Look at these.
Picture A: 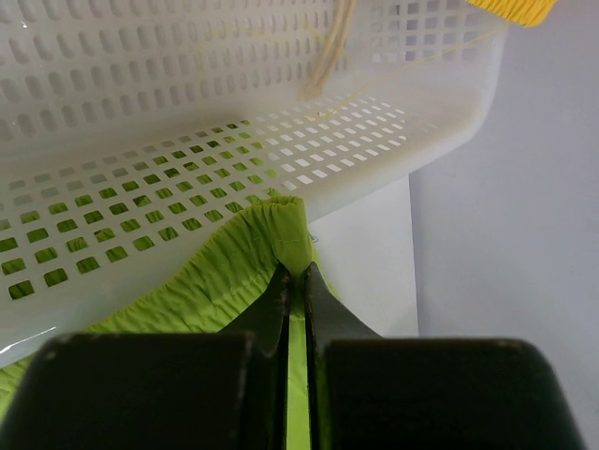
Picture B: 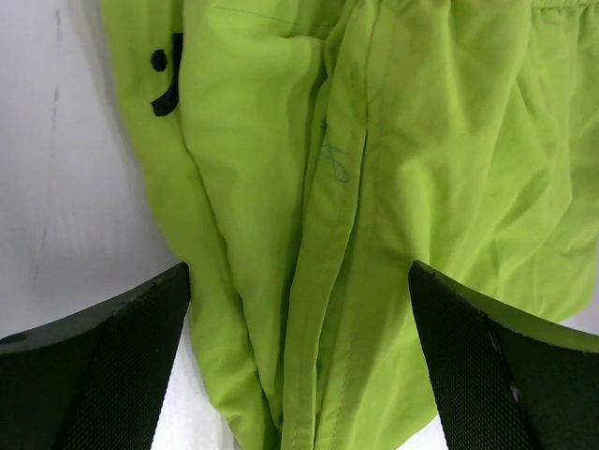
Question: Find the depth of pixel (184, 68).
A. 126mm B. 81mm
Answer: A

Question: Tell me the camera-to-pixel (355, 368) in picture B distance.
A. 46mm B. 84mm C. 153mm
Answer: C

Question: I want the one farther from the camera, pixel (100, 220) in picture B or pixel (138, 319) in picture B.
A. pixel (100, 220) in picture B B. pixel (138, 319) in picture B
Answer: A

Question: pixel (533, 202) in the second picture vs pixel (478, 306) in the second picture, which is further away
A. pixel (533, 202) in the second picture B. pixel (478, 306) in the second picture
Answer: A

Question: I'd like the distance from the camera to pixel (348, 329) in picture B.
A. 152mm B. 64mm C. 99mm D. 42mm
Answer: A

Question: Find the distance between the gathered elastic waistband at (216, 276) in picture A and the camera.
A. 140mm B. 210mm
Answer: A

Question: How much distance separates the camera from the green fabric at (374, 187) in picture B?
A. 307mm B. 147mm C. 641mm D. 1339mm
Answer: B

